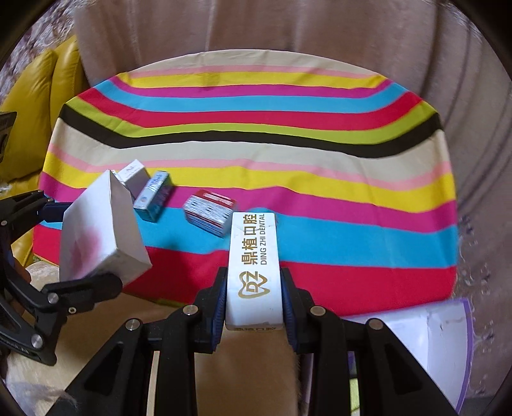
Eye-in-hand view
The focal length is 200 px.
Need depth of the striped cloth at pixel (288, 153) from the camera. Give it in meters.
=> 0.333 meters
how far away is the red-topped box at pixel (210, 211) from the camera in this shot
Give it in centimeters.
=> 22.3 centimeters
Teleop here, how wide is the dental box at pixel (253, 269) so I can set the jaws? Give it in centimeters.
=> 2.9 centimeters
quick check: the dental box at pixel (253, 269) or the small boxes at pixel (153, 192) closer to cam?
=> the dental box
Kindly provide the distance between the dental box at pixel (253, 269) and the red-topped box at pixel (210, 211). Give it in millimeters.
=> 133 millimeters
